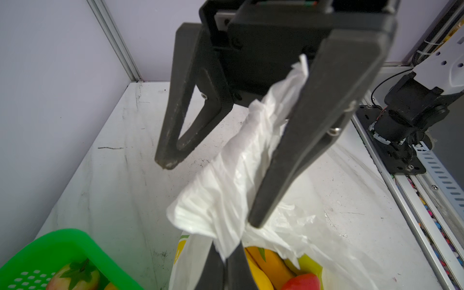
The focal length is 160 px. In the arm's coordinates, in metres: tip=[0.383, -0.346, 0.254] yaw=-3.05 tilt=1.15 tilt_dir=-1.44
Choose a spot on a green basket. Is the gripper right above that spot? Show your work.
Green basket: pixel (66, 246)
Where the gripper would land: (239, 267)
Error right in the picture: about -0.241 m
Error up in the picture: about 0.020 m
Picture right, in the arm's axes = (cos(yaw), sin(yaw)) = (cos(-3.05), sin(-3.05)) = (-0.996, -0.091)
Picture up, in the arm's axes = (-sin(yaw), cos(yaw)) = (0.091, -0.996)
Move = error right * picture right + error up * picture up = -0.241 * (-0.996, -0.091) + 0.020 * (0.091, -0.996) = (0.242, 0.002) m
Target = tip + move = (0.383, -0.346) + (0.242, 0.002) = (0.625, -0.344) m
Distance to move = sqrt(0.242^2 + 0.002^2) = 0.242 m
Lined up (within 0.02 m)? 0.242 >= 0.02, so no
